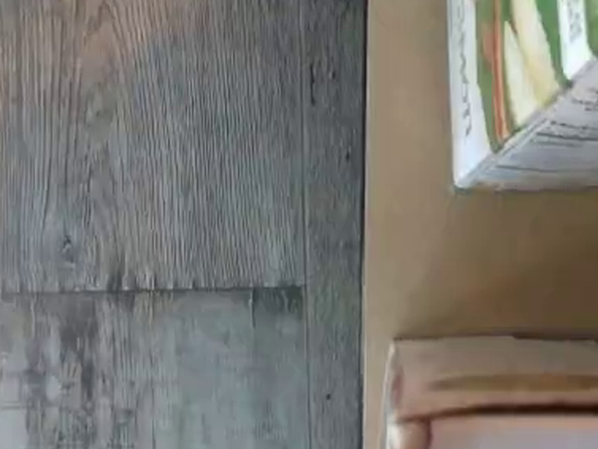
**Check: pixel [176, 181] nearer than 200 mm to camera?**
No.

**Calculate the distance from pixel [34, 5] to pixel [310, 0].**
Around 117 mm.

**Which is at less depth: pixel [573, 310] or pixel [175, 2]?**
Pixel [573, 310].

**distance camera pixel [34, 5]**
Around 418 mm.

**Is pixel [462, 88] further back in the scene than pixel [310, 0]?**
No.

**Pixel [440, 140] — depth?**
Around 320 mm.

**Tell me the distance between pixel [176, 181] and pixel [440, 140].**
Around 131 mm.

**How far is pixel [462, 88] away from pixel [573, 310]?**
Around 87 mm.

